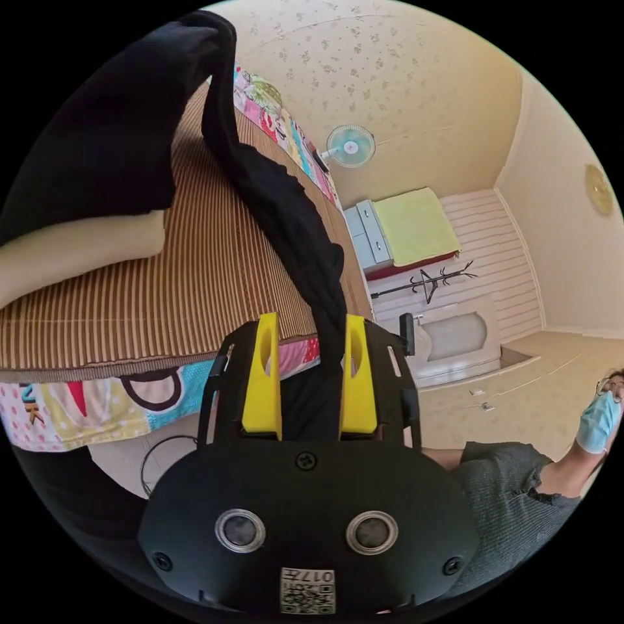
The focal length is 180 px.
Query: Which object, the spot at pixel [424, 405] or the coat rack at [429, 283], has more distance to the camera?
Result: the coat rack at [429, 283]
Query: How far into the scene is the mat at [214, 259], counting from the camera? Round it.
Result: 28 cm
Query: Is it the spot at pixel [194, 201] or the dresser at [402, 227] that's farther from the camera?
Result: the dresser at [402, 227]
